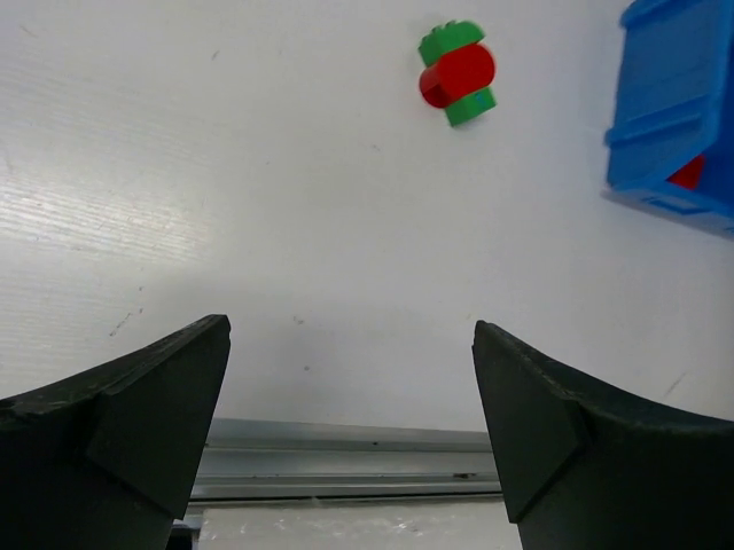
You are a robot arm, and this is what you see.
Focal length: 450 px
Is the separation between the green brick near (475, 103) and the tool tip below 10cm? no
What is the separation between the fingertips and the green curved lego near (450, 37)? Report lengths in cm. 32.7cm
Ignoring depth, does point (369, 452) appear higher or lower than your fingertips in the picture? lower
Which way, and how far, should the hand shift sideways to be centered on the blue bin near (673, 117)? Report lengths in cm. right by 29.1cm
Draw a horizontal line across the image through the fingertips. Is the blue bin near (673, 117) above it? yes
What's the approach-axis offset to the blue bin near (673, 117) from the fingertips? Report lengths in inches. 11.9in
